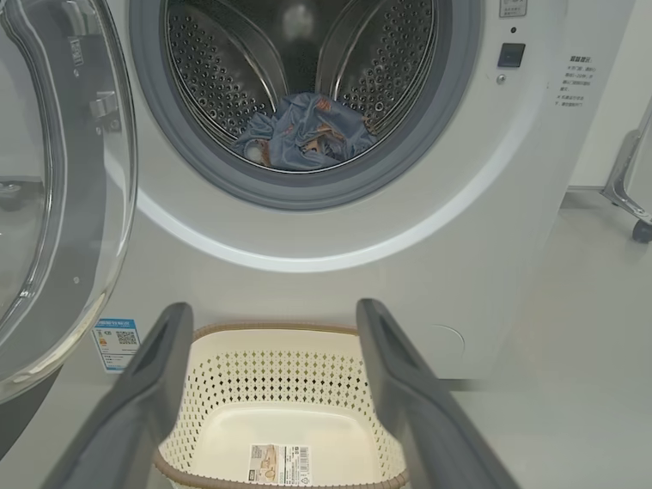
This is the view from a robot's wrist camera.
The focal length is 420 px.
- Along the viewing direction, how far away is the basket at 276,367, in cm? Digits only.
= 54.6
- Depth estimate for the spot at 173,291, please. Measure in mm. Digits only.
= 487
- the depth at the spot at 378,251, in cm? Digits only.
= 48.2
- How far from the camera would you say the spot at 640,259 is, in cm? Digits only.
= 96.7
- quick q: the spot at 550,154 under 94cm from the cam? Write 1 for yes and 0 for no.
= 1
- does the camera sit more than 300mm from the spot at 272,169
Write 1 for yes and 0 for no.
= 1
